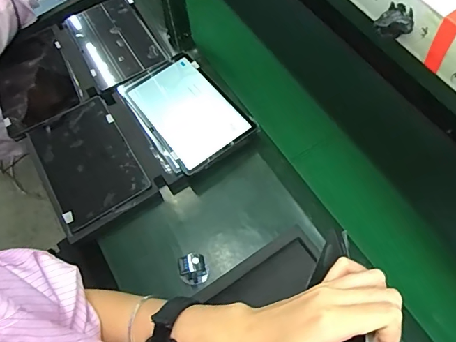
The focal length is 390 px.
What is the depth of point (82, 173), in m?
0.780
